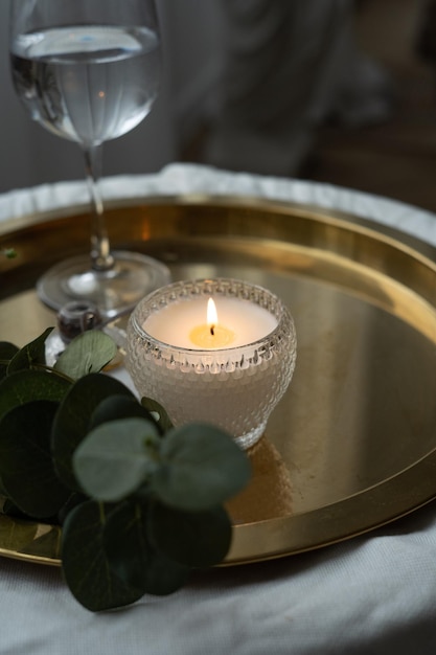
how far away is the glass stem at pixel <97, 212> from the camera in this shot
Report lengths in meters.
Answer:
roughly 0.821 meters
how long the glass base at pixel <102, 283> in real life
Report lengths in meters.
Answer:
roughly 0.085 meters
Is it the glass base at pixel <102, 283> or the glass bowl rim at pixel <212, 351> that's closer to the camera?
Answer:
the glass bowl rim
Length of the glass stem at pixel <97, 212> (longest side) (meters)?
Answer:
roughly 0.079 meters
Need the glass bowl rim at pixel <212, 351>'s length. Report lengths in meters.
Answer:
roughly 0.079 meters
